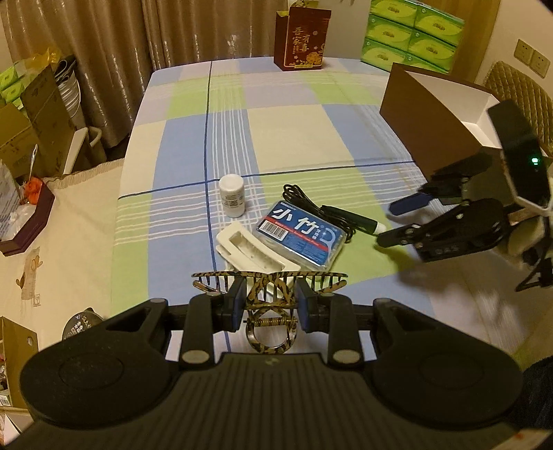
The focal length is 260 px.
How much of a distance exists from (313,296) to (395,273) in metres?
0.191

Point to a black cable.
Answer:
(311, 204)

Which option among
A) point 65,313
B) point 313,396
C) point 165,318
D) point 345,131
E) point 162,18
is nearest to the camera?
point 313,396

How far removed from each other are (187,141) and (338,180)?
235 mm

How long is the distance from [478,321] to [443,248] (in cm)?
15.0

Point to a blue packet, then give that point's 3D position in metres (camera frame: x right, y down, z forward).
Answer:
(300,235), at (0.028, 0.014, 0.250)

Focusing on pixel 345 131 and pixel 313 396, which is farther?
pixel 345 131

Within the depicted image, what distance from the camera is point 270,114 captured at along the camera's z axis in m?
0.422

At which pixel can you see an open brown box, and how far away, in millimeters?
(425, 125), 329 millimeters

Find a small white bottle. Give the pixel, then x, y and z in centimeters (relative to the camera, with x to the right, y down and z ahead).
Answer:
(231,195), at (-4.2, -2.7, 26.6)

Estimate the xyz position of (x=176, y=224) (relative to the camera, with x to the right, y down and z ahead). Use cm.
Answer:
(-11.1, 0.3, 28.8)

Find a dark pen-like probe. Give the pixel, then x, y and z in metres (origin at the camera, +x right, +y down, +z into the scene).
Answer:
(349, 217), at (0.087, -0.004, 0.281)

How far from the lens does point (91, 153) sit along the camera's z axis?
1085 millimetres

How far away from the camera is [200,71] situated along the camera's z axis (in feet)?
1.746

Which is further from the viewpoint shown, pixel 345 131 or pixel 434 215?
pixel 345 131

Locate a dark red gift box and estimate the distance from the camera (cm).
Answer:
(300, 41), 47.9 cm

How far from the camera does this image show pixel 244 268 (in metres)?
0.229

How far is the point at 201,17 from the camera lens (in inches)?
40.03

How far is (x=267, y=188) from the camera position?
32.5cm

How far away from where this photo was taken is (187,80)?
50.2 cm

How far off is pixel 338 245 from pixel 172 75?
1.832ft

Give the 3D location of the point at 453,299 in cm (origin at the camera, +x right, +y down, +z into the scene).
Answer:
(21.2, 9.1, 23.7)

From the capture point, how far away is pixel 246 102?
1.457 ft
